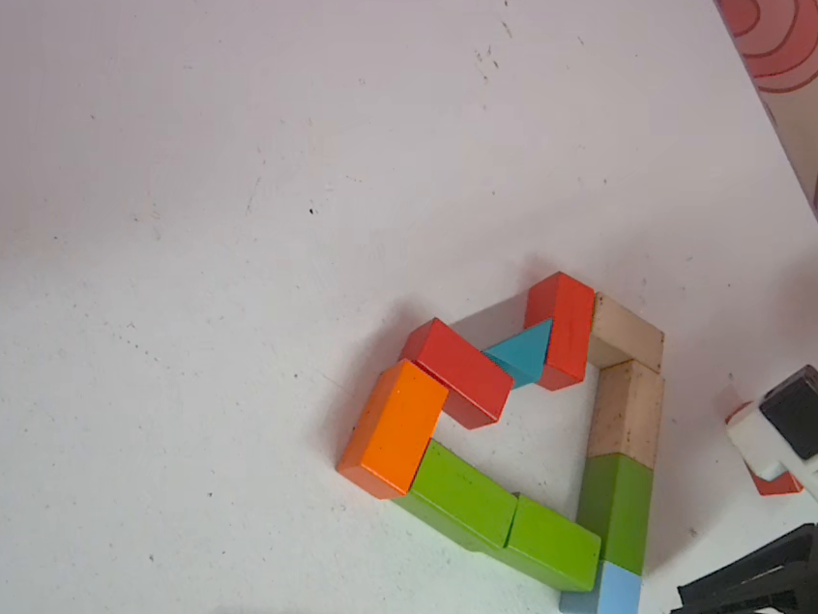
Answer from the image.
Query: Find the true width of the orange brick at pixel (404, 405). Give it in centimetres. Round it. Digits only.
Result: 4
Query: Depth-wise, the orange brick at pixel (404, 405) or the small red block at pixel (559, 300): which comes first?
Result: orange brick
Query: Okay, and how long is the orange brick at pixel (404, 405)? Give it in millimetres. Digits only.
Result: 64
